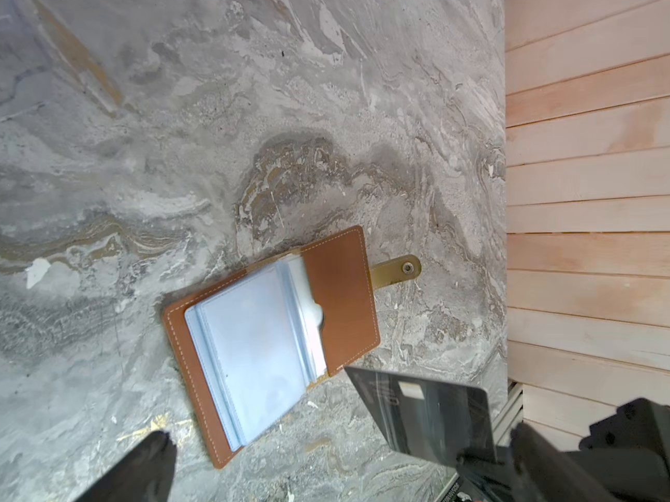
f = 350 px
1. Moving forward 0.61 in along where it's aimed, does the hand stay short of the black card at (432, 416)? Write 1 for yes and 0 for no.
1
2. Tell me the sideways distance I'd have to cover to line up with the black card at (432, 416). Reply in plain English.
The side offset from the fingertips to the black card at (432, 416) works out to 4.1 cm right.
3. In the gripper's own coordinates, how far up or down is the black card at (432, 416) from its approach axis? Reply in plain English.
The gripper's vertical error to the black card at (432, 416), expressed in its own frame, is 3.6 cm down.
